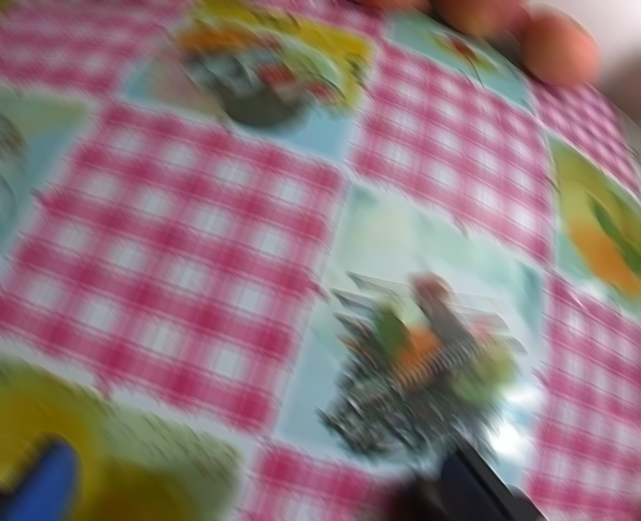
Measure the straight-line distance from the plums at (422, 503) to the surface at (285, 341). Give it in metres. 0.079
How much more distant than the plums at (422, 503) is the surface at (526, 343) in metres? 0.058
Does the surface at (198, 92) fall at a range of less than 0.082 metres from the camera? nope
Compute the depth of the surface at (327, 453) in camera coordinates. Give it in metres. 0.147
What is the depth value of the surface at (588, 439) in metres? 0.180
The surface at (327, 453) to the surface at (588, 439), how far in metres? 0.145
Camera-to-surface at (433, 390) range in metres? 0.168
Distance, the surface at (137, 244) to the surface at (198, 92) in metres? 0.088
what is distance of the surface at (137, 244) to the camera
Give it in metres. 0.161
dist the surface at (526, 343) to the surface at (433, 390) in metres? 0.060
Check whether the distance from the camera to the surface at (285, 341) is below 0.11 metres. nope
